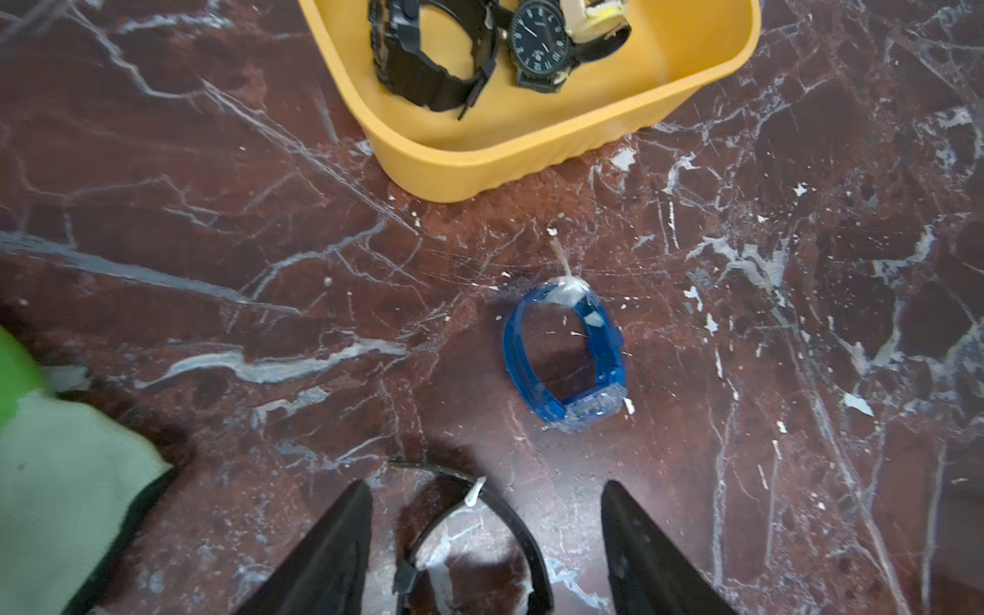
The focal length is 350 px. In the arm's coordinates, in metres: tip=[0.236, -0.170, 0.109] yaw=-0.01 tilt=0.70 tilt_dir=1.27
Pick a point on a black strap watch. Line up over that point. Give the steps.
Black strap watch: at (408, 71)
Going straight down, the gripper lands at: (447, 439)
Offset right in the image ≈ -0.030 m
Offset up in the image ≈ 0.180 m
Image right, in the arm's axes = (cos(yaw), sin(yaw)) = (cos(-0.01), sin(-0.01)) = (1.000, -0.010)
Image up, in the arm's axes = (-sin(yaw), cos(yaw)) = (0.010, 1.000)
Move = offset right × image right + offset up × image up = -0.030 × (1.000, -0.010) + 0.180 × (0.010, 1.000) = (-0.028, 0.180) m
Goal = tip + move = (0.236, -0.170) + (-0.028, 0.180) = (0.208, 0.010) m
Distance to move = √((-0.028)² + 0.180²) = 0.182 m
Already lined up (within 0.02 m)? 0.182 ≥ 0.02, so no
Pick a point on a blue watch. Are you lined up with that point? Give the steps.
Blue watch: at (569, 415)
Going straight down, the gripper lands at: (447, 439)
Offset right in the image ≈ 0.056 m
Offset up in the image ≈ 0.015 m
Image right, in the arm's axes = (cos(yaw), sin(yaw)) = (cos(-0.01), sin(-0.01)) = (1.000, -0.010)
Image up, in the arm's axes = (-sin(yaw), cos(yaw)) = (0.010, 1.000)
Move = offset right × image right + offset up × image up = 0.056 × (1.000, -0.010) + 0.015 × (0.010, 1.000) = (0.056, 0.014) m
Goal = tip + move = (0.236, -0.170) + (0.056, 0.014) = (0.292, -0.156) m
Distance to move = √(0.056² + 0.014²) = 0.058 m
Lined up (within 0.02 m)? 0.058 ≥ 0.02, so no
